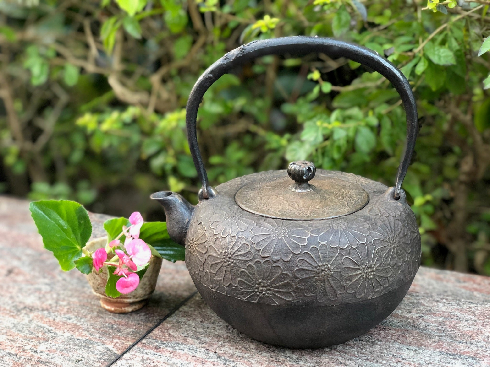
**Question:** Depth to the green begonia leaf @ (62,229), please. I need it in inches. A rough figure will do. Don't use digits.
**Answer:** twenty-three inches

**Question:** Distance from the bronze kettle lid @ (301,196) to the green begonia leaf @ (62,229)? I need it in inches. A rough figure will do. Don't use digits.
**Answer:** eight inches

**Question:** Estimate the distance that separates the kettle arched handle @ (299,49) and the small ceramic pot @ (127,298). I need it in inches. A rough figure will do. Don't use digits.
**Answer:** ten inches

**Question:** Compute the depth of the cast iron kettle in camera coordinates. I need it in inches. A rough figure will do. Don't use digits.
**Answer:** twenty inches

**Question:** What's the distance to the spot at pixel (362,312) from the camera position? I need it in inches. A rough figure will do. Don't use digits.
**Answer:** twenty inches

**Question:** Tell me the distance from the camera to the spot at pixel (53,281). I need it in inches. A rough figure will do. Don't use digits.
**Answer:** twenty-seven inches

